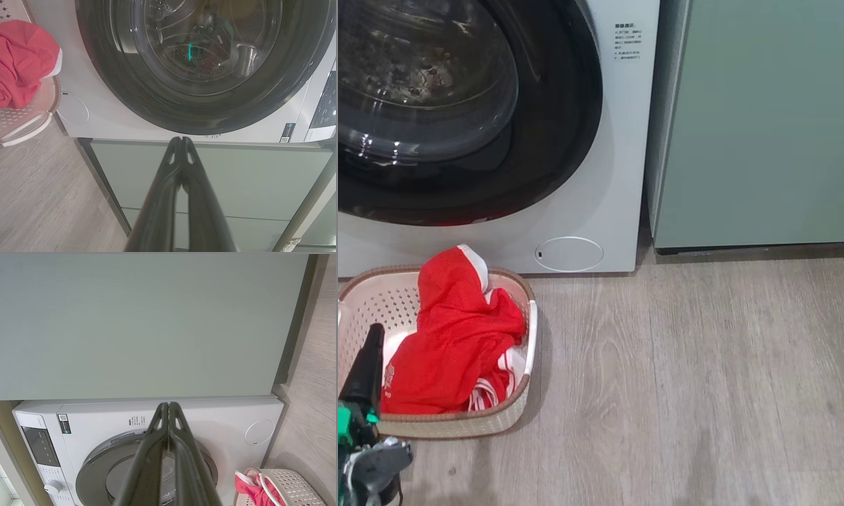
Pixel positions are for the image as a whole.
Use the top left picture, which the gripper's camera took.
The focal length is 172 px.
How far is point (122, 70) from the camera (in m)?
0.402
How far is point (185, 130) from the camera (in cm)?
46.8
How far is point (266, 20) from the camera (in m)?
0.349
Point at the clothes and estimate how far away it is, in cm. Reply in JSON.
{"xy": [0, 63], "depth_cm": 30.6}
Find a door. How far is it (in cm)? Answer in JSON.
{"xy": [206, 63], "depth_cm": 43.2}
